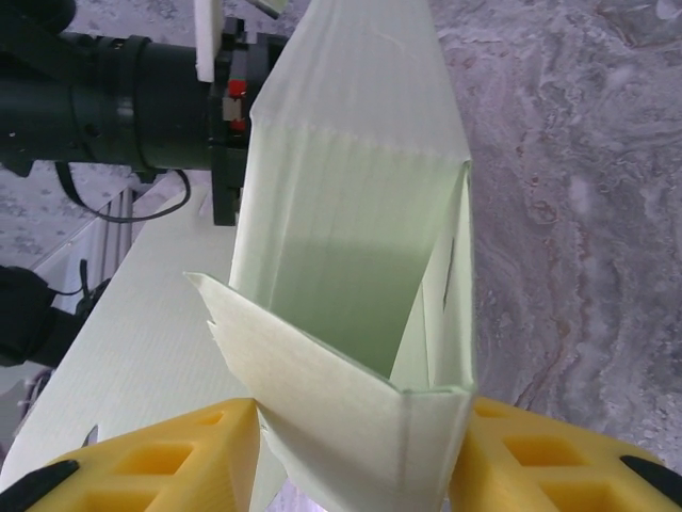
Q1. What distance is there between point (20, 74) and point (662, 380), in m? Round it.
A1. 0.33 m.

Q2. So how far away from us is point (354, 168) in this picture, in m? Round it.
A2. 0.07 m.

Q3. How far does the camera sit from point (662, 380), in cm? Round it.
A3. 21 cm.

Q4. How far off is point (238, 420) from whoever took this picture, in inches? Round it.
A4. 3 in.

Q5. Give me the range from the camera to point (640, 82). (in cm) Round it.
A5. 30 cm.

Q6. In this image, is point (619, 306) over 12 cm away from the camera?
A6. Yep.

